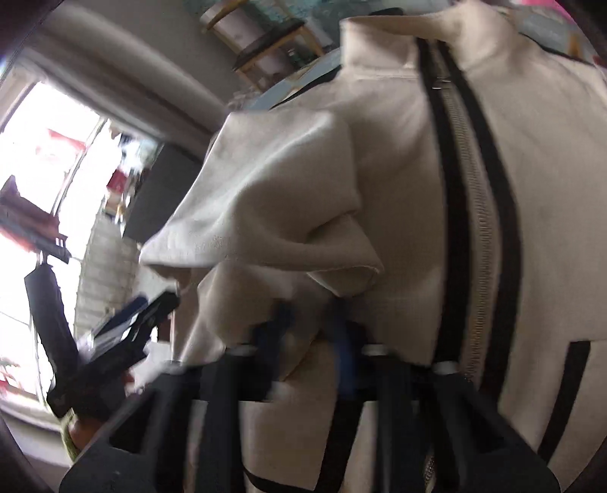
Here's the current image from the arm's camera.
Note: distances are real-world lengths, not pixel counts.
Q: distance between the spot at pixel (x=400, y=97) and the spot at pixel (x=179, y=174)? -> 124.4 centimeters
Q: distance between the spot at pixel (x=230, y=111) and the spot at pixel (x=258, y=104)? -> 116.4 centimeters
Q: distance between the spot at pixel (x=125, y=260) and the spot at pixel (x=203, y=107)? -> 158.7 centimeters
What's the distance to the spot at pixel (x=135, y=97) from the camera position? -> 82.8 centimeters
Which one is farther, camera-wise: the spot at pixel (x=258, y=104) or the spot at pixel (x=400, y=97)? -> the spot at pixel (x=258, y=104)
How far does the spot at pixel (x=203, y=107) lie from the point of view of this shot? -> 115.6 centimeters
